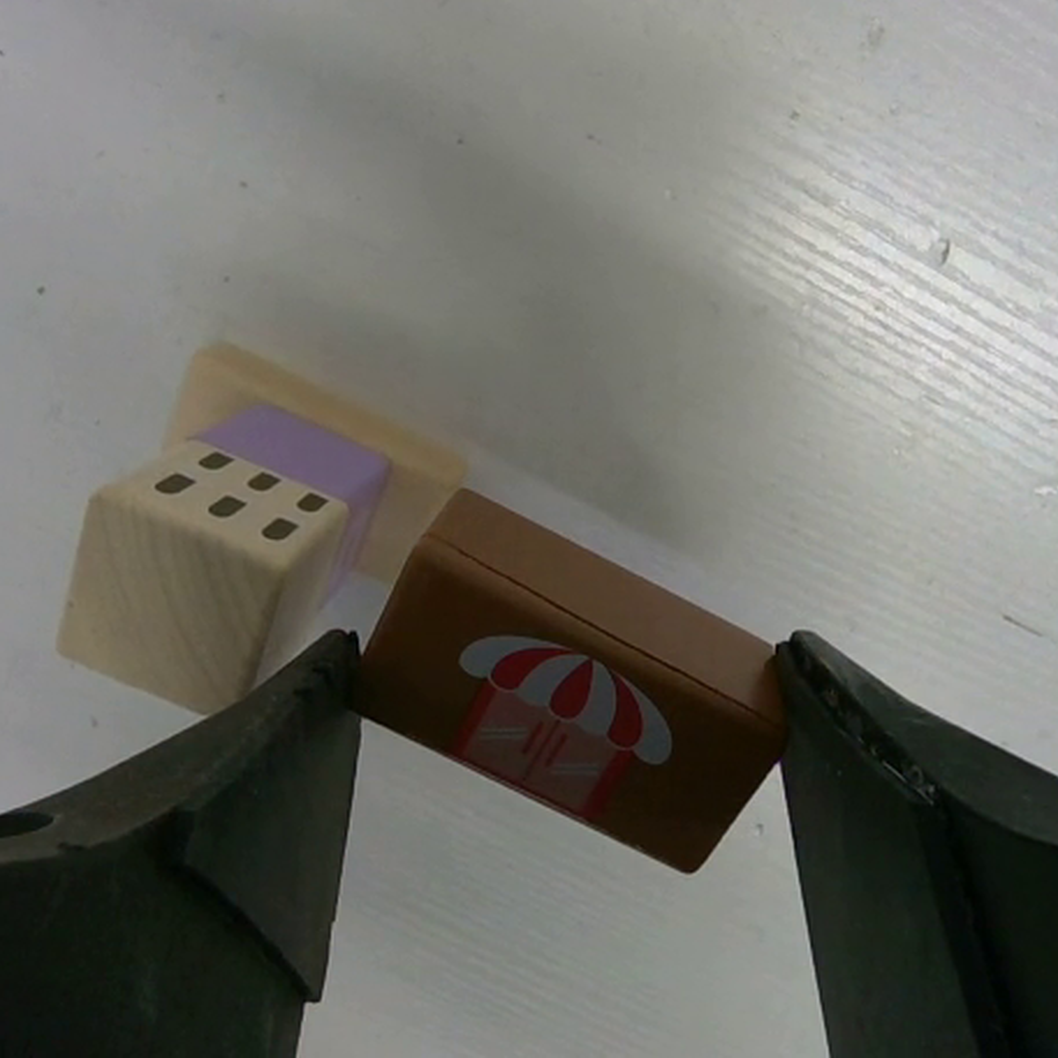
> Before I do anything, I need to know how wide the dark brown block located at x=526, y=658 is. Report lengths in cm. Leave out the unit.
3.7
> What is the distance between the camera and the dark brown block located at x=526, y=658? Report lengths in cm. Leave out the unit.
12.9
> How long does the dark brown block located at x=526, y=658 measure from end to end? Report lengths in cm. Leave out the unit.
5.9
